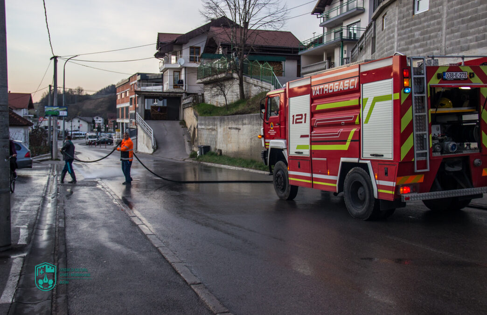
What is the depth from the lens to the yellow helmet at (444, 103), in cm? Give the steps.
Opposite edges: (437, 106), (452, 106)
True span across the line of sight ≈ 29.5 cm
Apparent span = 452 - 437 = 15 px
Focal length ≈ 420 px
Distance from the camera = focal length · true span / apparent span = 420 · 29.5 / 15 = 826.0 cm
